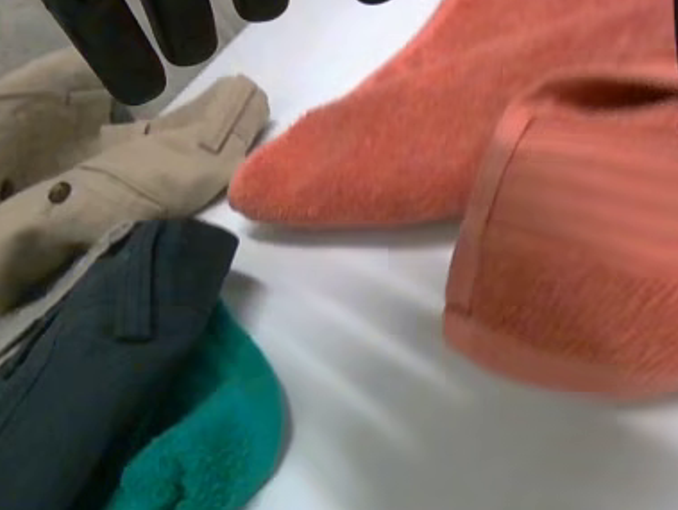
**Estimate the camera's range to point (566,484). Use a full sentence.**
The depth of point (566,484) is 190 millimeters.

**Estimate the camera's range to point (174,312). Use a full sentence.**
The depth of point (174,312) is 279 millimeters.

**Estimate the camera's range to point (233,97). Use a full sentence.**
The depth of point (233,97) is 450 millimeters.

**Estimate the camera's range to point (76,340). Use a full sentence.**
The depth of point (76,340) is 275 millimeters.

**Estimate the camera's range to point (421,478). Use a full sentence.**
The depth of point (421,478) is 217 millimeters.

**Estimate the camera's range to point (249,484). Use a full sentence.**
The depth of point (249,484) is 248 millimeters.

